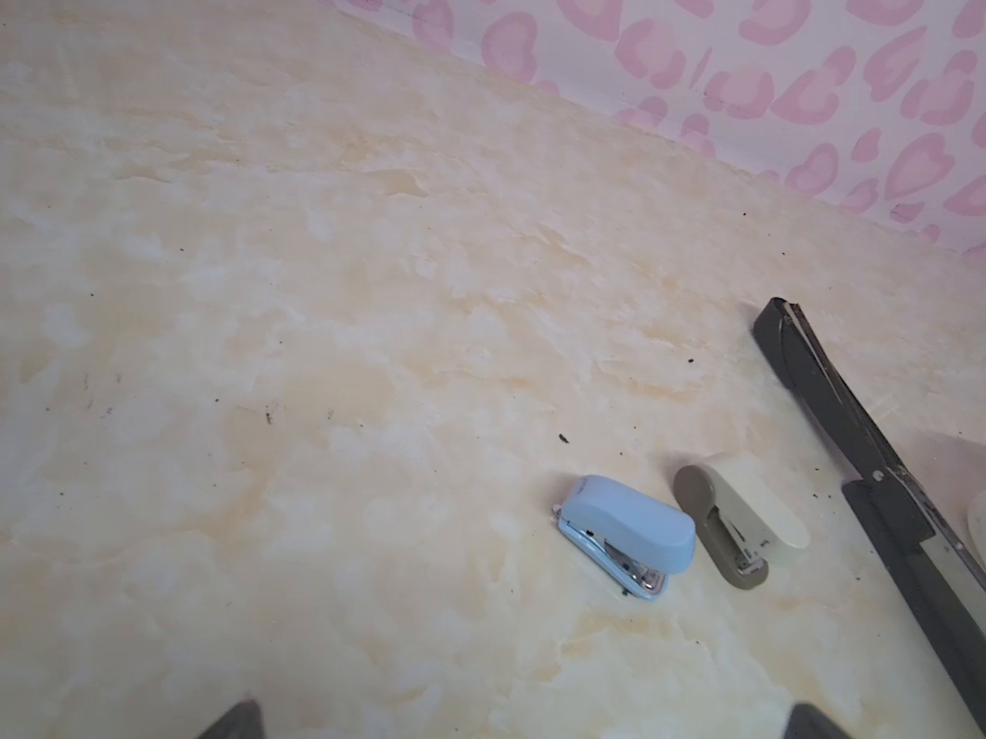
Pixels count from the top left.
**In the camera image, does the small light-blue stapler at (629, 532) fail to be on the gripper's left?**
yes

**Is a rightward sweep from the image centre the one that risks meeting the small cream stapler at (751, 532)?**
yes

